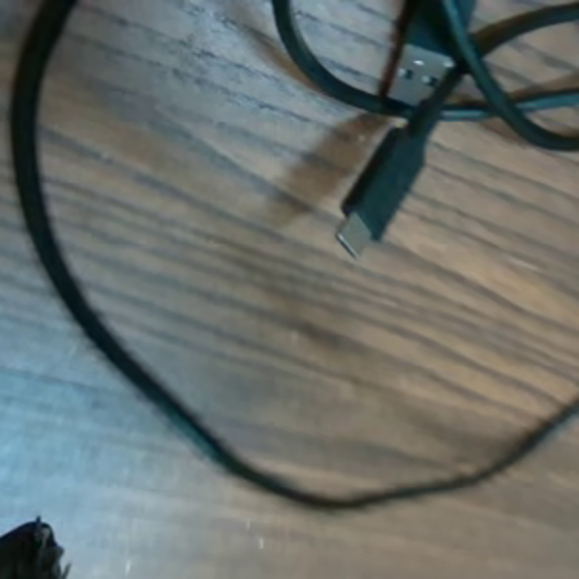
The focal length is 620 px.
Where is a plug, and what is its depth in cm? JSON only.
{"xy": [425, 54], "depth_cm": 15.3}
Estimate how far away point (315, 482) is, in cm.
20.3
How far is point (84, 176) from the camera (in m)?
0.143
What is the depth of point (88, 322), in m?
0.158
